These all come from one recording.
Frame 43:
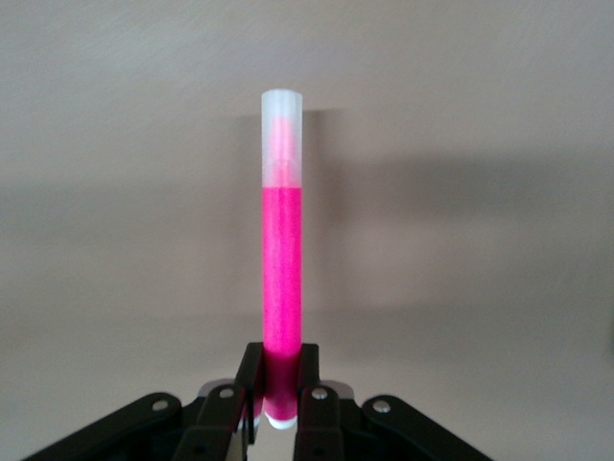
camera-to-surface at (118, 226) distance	191 millimetres
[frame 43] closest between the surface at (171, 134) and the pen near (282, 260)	The pen near (282, 260)
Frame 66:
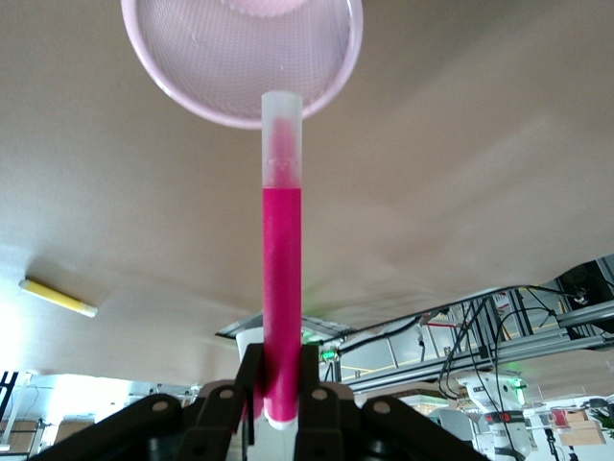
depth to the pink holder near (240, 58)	189 millimetres
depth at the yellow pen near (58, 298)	556 millimetres
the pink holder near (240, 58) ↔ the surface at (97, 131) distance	170 millimetres
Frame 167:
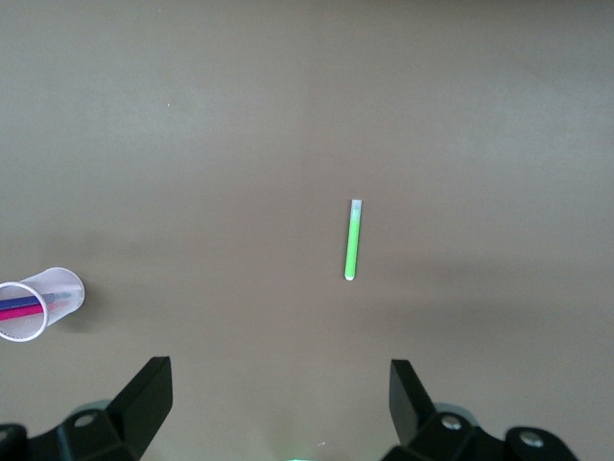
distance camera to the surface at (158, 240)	605 millimetres
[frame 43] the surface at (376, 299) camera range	195 millimetres
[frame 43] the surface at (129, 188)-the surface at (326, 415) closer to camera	The surface at (326, 415)
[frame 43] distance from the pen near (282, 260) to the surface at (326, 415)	55 millimetres
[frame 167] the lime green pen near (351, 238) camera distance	593 millimetres
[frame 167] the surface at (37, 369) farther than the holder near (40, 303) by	95 millimetres
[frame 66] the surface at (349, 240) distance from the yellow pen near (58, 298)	449 millimetres
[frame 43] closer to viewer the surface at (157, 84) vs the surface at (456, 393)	The surface at (157, 84)
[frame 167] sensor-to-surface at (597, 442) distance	661 millimetres
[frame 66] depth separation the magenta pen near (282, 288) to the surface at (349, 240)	317 millimetres
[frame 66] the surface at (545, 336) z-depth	1025 millimetres
